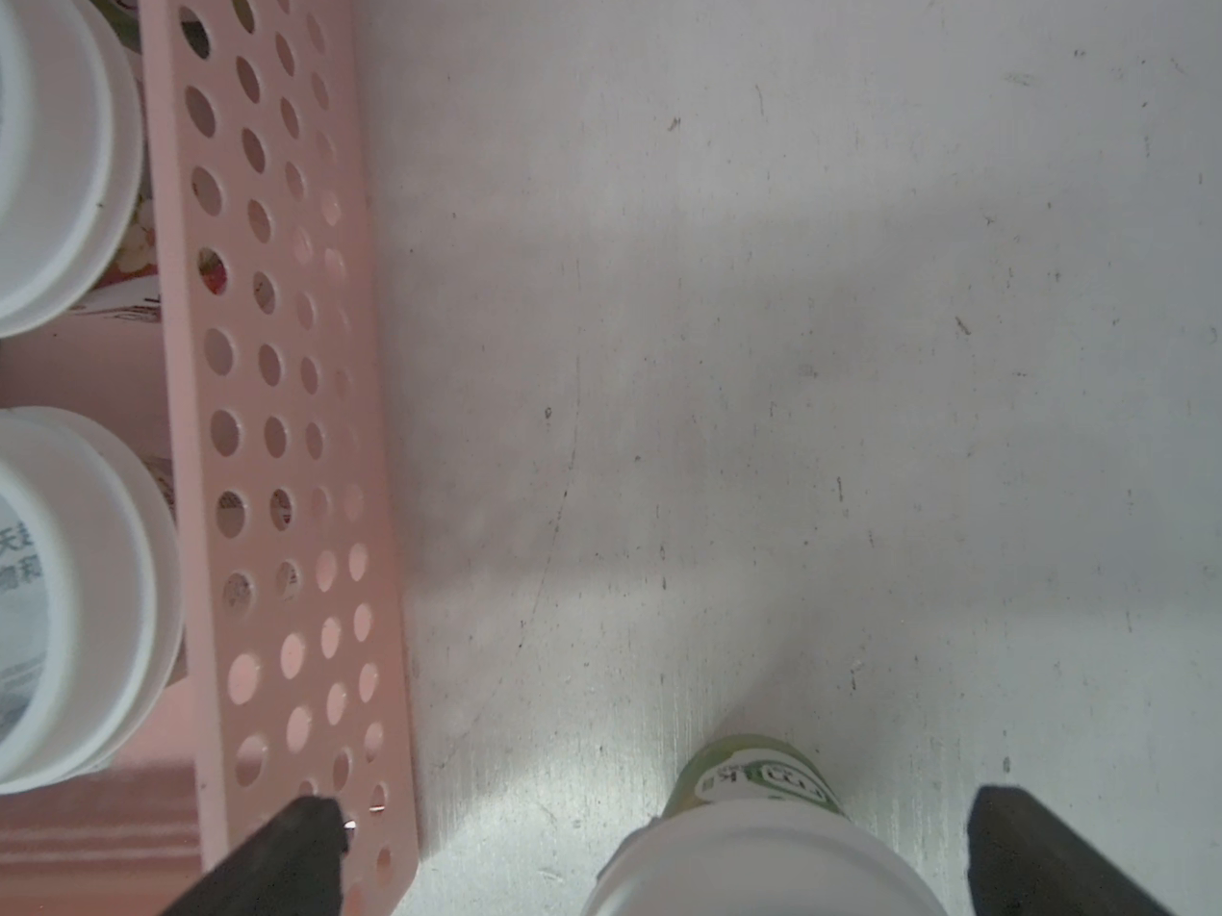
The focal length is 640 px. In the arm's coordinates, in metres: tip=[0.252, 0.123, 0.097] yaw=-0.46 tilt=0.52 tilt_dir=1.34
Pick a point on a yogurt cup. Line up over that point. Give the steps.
Yogurt cup: at (751, 898)
Going straight down, the gripper lands at: (668, 656)
Gap right in the picture ≈ 0.016 m
Gap up in the picture ≈ -0.012 m
Picture right, in the arm's axes = (cos(yaw), sin(yaw)) = (cos(-0.46), sin(-0.46)) = (0.896, -0.444)
Picture up, in the arm's axes = (-sin(yaw), cos(yaw)) = (0.444, 0.896)
Move = gap right × picture right + gap up × picture up = 0.016 × (0.896, -0.444) + (-0.012) × (0.444, 0.896) = (0.009, -0.018) m
Target = tip + move = (0.252, 0.123) + (0.009, -0.018) = (0.261, 0.105) m
Distance to move = √(0.009² + (-0.018)²) = 0.02012 m
Lined up before moving (within 0.02 m)? 0.02012 ≥ 0.02, so no
